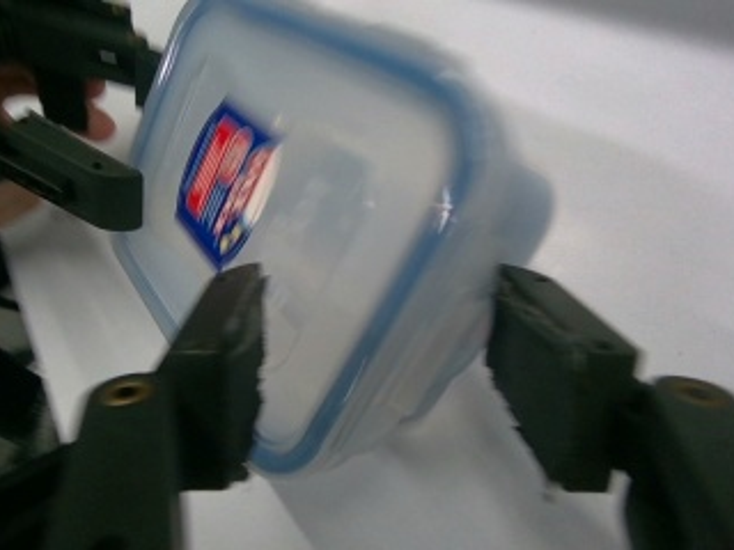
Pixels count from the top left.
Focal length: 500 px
> Is pixel (560, 228) nearer to the camera than pixel (485, 493), or the other way round?
pixel (485, 493)
> If I'm looking through this camera, how far away is pixel (97, 209), in millimeters? No need to be exact. Number only.
142
> Tell me the distance from the camera to pixel (700, 303). Use millimeters. No need to be exact. Number only.
129
> Between pixel (118, 184) and pixel (97, 209), how far is it, in millimeters? No need to be exact. Number only.
11
> From the camera, how far is pixel (485, 448), in millimeters? No need to be exact. Number only.
132
> Pixel (118, 184): less than 200 millimeters from camera?
yes
